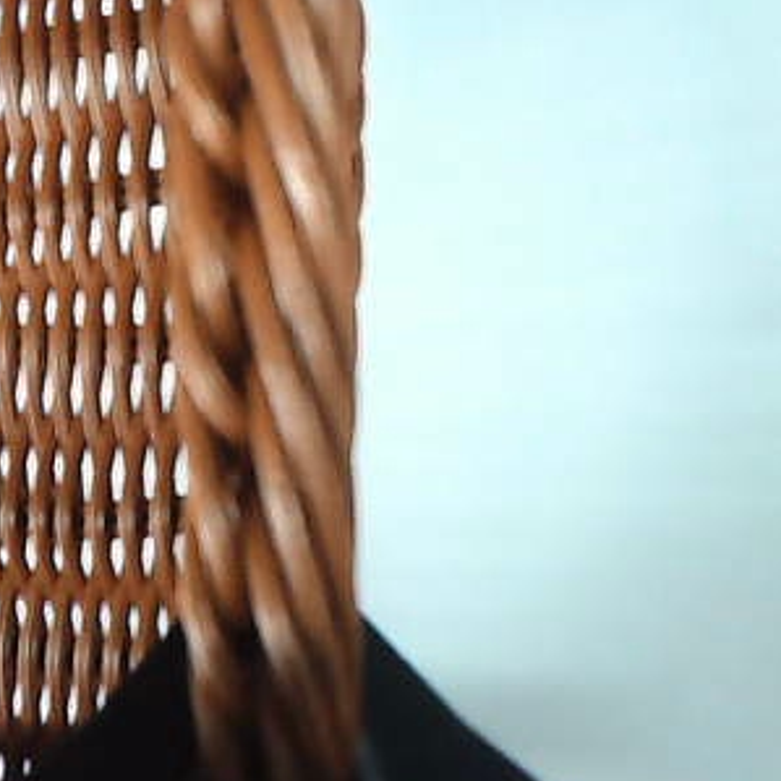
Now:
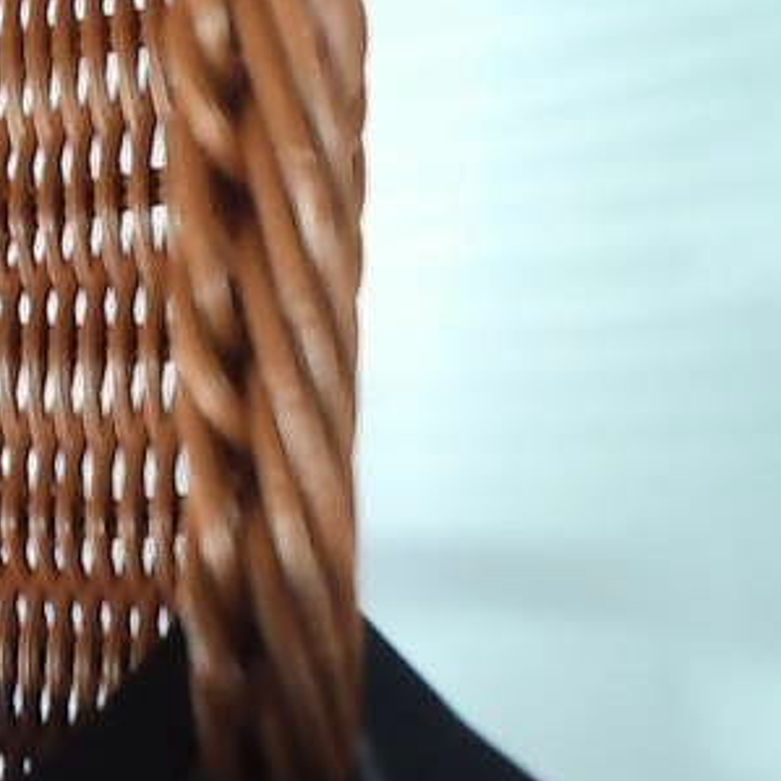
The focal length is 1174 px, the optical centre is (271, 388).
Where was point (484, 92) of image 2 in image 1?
[440, 452]
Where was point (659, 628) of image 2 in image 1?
out of view
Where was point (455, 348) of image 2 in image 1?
hidden
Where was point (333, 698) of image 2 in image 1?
on the gripper
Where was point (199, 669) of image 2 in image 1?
on the gripper
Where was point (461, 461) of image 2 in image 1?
out of view
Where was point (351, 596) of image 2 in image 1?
on the gripper
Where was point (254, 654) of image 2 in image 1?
on the gripper
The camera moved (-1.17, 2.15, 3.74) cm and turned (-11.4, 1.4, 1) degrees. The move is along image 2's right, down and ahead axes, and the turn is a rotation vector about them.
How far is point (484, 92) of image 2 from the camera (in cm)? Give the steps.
Same point in image 1: (440, 452)
Lens distortion: small
Corrected for the turn = (440, 452) rotated by (11.4, -1.4, -1) degrees = (411, 215)
Shift in y = 215 − 92 = 123 px
Pixels from centre = 215 − 388 = -173 px
Depth = (focal length × move down − pixels from centre × move ahead) ÷ shift = (1174 × 2.15 − (-173) × 3.74) ÷ 123 = (2524.1 − (-647.02)) ÷ 123 = 3171.12 ÷ 123 = 25.8 cm
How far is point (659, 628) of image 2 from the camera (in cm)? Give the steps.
Same point in image 1: out of view, so can't triangulate
Depth by eye ≈ 22.9 cm
